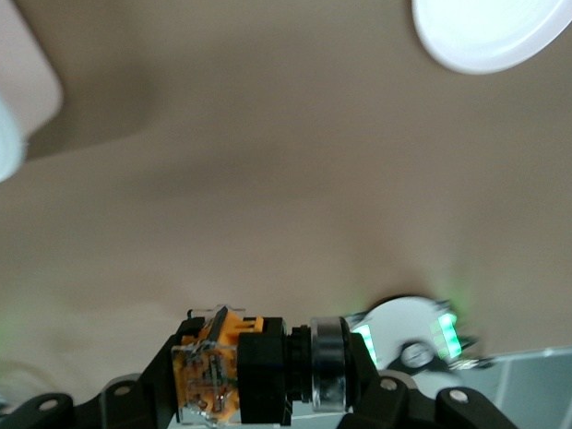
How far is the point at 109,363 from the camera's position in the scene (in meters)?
0.776

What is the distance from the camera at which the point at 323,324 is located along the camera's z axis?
14.0 cm

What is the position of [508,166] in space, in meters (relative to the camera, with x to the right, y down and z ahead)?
(0.316, -0.068, 0.499)

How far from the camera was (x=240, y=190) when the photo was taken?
52.6cm

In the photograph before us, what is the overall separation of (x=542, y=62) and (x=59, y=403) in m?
0.545

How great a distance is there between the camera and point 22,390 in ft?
2.766

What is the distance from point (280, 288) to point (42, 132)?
0.430 m

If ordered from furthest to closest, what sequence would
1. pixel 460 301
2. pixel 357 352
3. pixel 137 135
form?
1. pixel 460 301
2. pixel 137 135
3. pixel 357 352

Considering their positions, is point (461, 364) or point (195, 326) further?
point (461, 364)

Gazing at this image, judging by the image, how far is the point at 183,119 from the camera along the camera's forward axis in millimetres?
468

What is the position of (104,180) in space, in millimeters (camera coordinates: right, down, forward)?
(-264, -50, 520)

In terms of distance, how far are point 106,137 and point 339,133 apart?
1.029 feet

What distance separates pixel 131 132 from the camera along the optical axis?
0.479 meters

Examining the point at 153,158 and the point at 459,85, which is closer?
the point at 459,85

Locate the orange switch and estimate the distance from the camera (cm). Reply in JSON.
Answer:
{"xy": [233, 369], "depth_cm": 12.7}

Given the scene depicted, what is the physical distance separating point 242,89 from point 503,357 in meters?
0.757

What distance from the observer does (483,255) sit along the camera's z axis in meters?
0.591

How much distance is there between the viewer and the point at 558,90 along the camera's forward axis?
440 millimetres
